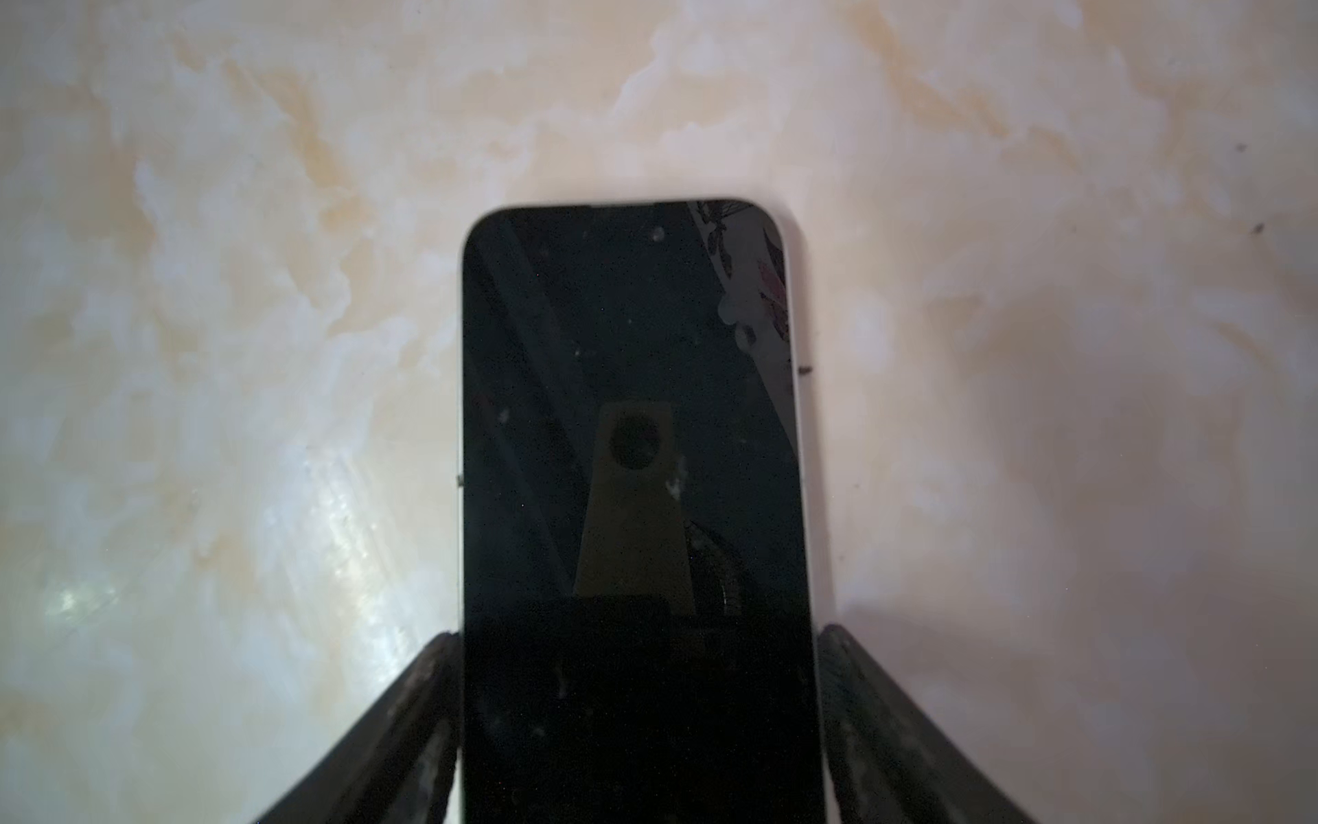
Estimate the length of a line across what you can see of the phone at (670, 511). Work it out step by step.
Physical size ~ 6.9 cm
Edge pixels: (463, 513), (802, 510)
Size in the image = sqrt((802 - 463)**2 + (513 - 510)**2) = 339 px
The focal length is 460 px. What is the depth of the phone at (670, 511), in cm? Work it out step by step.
Distance = focal length * physical size / size in the image = 460 * 6.9 / 339 = 9.4 cm
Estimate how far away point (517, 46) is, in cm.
12.0
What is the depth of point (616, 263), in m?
0.100
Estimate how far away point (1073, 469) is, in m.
0.100
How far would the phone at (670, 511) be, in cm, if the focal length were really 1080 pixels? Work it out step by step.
Distance = focal length * physical size / size in the image = 1080 * 6.9 / 339 = 22.0 cm
